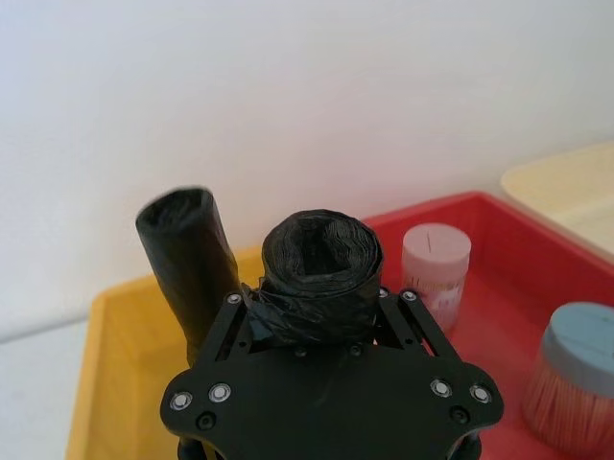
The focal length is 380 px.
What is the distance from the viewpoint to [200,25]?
0.905ft

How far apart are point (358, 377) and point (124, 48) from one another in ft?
0.888

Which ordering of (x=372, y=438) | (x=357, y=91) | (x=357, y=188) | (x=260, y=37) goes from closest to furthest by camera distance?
1. (x=372, y=438)
2. (x=260, y=37)
3. (x=357, y=91)
4. (x=357, y=188)

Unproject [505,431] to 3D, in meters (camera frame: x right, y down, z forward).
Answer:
(0.135, 0.136, 0.254)

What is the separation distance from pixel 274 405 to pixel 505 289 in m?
0.335

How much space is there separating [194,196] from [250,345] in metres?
0.109

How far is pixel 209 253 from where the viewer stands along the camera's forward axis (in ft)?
0.656

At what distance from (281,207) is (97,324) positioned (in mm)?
186

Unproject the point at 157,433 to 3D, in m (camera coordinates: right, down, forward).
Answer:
(-0.108, 0.148, 0.273)

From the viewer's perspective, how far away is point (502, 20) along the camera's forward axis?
37.0 centimetres

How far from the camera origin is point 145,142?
30.0cm

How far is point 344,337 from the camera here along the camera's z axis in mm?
125

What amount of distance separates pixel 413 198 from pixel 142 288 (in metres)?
0.297

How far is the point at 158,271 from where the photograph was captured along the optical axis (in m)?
0.200

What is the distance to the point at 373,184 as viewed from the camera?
1.316 feet

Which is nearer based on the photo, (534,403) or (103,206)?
(534,403)

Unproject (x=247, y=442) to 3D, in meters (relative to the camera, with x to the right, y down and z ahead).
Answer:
(-0.015, 0.052, 0.093)

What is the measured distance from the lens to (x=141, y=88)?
0.278 m

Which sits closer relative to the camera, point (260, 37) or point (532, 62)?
point (260, 37)

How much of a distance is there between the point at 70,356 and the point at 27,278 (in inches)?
3.18

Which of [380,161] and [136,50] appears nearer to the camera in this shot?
[136,50]

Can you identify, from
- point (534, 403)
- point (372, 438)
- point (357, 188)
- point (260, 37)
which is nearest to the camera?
point (372, 438)

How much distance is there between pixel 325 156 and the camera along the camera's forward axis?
36.5 centimetres
